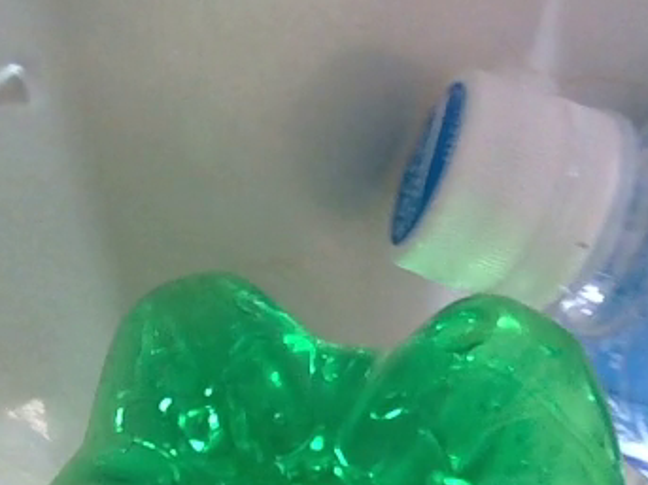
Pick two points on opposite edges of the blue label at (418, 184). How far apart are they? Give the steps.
Physical size ≈ 2.3 cm
Edges: (392, 240), (464, 88)
Apparent size = √((464 − 392)² + (240 − 88)²) = 168 px
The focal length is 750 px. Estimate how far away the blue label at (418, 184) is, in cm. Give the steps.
Depth = focal length × physical size ÷ apparent size = 750 × 2.3 ÷ 168 = 10.3 cm
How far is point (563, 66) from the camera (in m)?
0.122
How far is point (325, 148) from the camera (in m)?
0.112
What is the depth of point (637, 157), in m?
0.100
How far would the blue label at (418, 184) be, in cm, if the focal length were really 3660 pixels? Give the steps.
Depth = focal length × physical size ÷ apparent size = 3660 × 2.3 ÷ 168 = 50.1 cm
